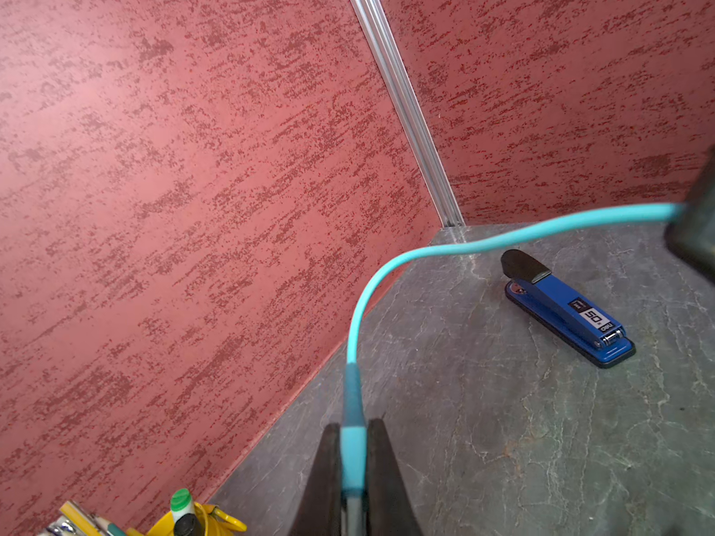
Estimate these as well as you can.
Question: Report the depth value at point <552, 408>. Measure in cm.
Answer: 28.3 cm

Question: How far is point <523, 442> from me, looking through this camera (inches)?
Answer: 10.8 in

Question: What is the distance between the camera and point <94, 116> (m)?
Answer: 0.327 m

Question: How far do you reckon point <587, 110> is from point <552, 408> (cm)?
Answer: 39.5 cm

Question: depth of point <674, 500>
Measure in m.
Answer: 0.205 m

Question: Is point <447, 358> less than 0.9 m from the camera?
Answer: yes

